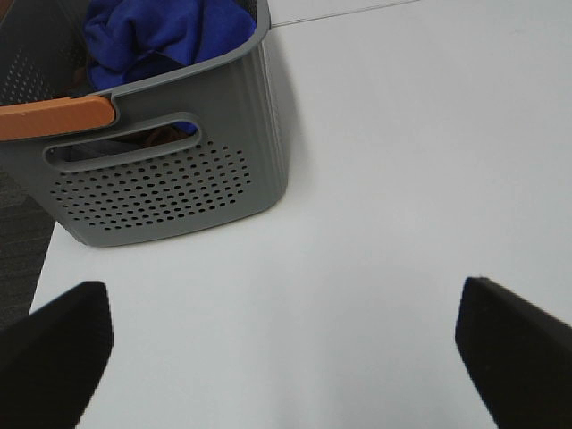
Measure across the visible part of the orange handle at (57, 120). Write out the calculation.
Real size ≈ 2.4 cm
Edges: (54, 99), (59, 134)
Size in pixels = sqrt((59 - 54)^2 + (134 - 99)^2) = 35 px
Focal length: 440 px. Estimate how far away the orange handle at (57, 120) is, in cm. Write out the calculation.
Distance from the camera = focal length * real size / size in pixels = 440 * 2.4 / 35 = 30.2 cm
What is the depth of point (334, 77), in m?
0.587
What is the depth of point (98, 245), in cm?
44.1
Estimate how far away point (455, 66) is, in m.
0.568
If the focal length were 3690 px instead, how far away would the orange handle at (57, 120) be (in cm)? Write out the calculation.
Distance from the camera = focal length * real size / size in pixels = 3690 * 2.4 / 35 = 253.0 cm
